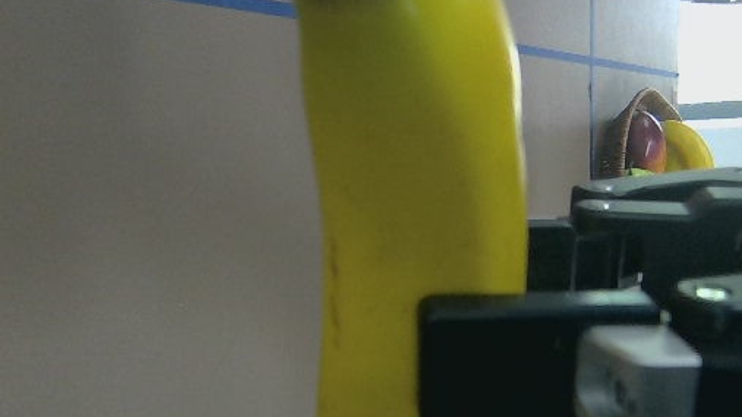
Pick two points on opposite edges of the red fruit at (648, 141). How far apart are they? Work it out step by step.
True span ~ 5.1 cm
Opposite edges: (627, 141), (665, 141)
Apparent span = 665 - 627 = 38 px
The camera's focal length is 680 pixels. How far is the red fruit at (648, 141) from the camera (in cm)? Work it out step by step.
Depth = focal length * true span / apparent span = 680 * 5.1 / 38 = 91.3 cm
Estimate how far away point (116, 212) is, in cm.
38.7
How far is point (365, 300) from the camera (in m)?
0.111
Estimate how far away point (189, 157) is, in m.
0.421
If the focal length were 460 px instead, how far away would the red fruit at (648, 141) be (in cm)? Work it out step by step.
Depth = focal length * true span / apparent span = 460 * 5.1 / 38 = 61.7 cm
